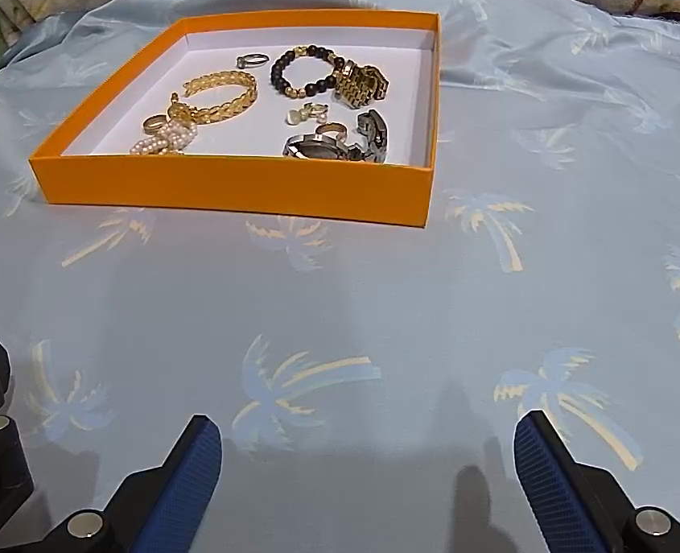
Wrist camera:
camera depth of the surface at (406, 86) - 30.6 cm.
sensor-to-surface at (367, 420) distance - 14.9 cm.
the surface at (481, 373) / the surface at (331, 33) distance - 29.5 cm.
the surface at (481, 373) distance to camera - 16.0 cm.
the surface at (588, 143) vs the surface at (328, 332) nearer camera - The surface at (328, 332).
Euclidean the surface at (252, 307)–the surface at (588, 143) - 21.5 cm.
the surface at (252, 307)/the surface at (331, 33) farther from lens - The surface at (331, 33).
d(the surface at (367, 420), the surface at (328, 332)) - 3.7 cm.
